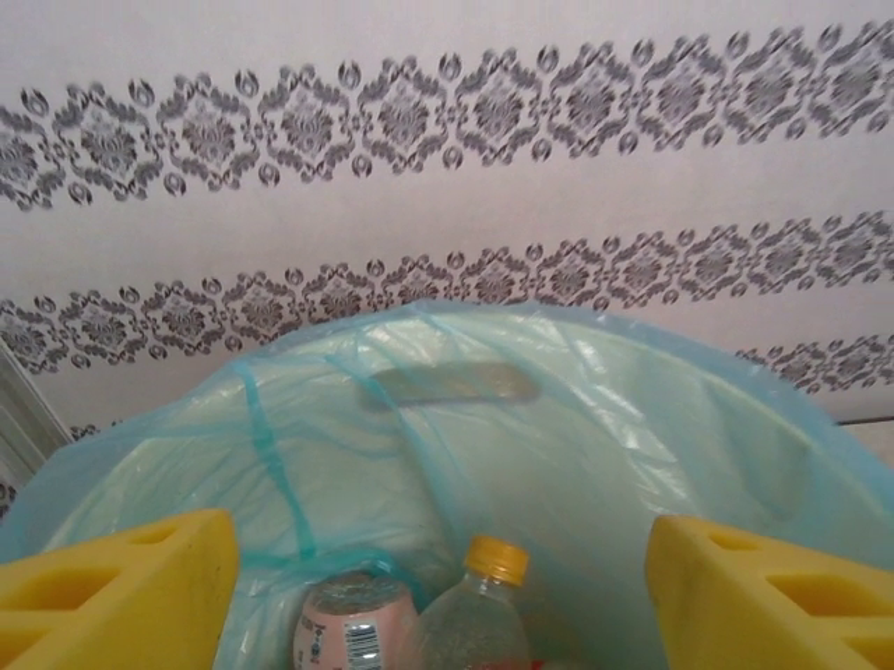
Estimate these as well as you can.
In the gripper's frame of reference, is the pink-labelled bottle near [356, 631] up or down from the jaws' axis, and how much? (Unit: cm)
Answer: The gripper should go 18.0cm down.
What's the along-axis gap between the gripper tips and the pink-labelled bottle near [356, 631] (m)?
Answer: The pink-labelled bottle near [356, 631] is 0.112m ahead.
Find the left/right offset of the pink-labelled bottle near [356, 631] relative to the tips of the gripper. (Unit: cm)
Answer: For the pink-labelled bottle near [356, 631]: 4.2cm left.
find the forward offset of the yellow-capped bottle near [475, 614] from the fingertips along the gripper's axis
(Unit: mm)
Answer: Roughly 106mm.
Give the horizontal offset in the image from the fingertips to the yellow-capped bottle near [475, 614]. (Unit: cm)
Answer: Estimate: 1.6cm right.
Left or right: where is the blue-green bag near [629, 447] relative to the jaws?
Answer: The answer is right.
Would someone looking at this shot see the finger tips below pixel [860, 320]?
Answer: Yes.
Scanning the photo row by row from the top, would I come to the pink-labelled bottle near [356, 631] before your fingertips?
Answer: No.
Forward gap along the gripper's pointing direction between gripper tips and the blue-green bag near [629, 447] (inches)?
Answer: 4.9in from the fingertips.
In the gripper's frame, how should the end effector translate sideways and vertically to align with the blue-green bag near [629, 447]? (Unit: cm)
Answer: It's 8.1cm right and 7.4cm down in the gripper's frame.
